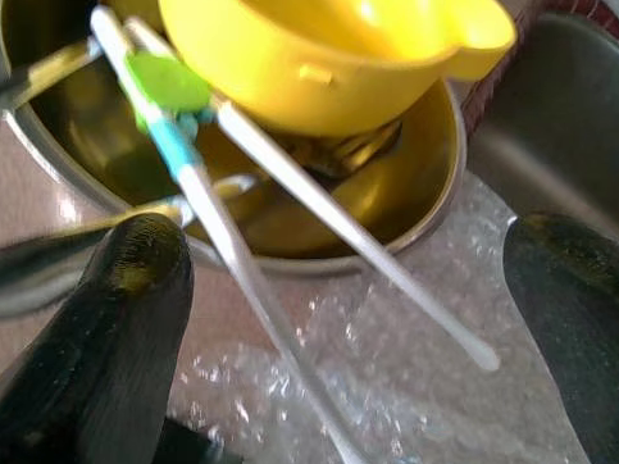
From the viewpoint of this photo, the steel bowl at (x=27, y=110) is 15 cm away.
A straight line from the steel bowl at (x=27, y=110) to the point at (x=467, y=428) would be 16 cm long.
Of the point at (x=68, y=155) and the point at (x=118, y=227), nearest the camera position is the point at (x=118, y=227).
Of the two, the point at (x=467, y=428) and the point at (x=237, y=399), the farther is the point at (x=467, y=428).
